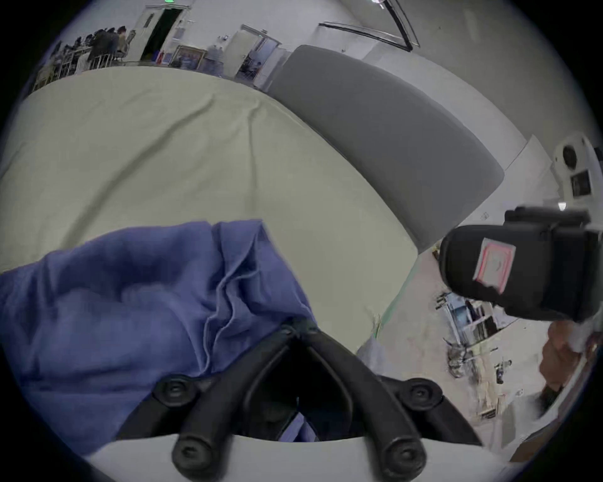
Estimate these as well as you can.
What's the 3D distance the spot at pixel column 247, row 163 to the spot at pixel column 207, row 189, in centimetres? 10.6 centimetres
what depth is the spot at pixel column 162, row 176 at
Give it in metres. 0.157 metres
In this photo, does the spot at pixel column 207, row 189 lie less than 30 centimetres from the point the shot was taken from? yes
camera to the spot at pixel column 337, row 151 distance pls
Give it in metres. 0.763 metres
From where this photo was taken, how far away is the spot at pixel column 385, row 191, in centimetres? 65.4 centimetres
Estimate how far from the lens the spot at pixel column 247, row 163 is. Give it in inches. 10.7 inches
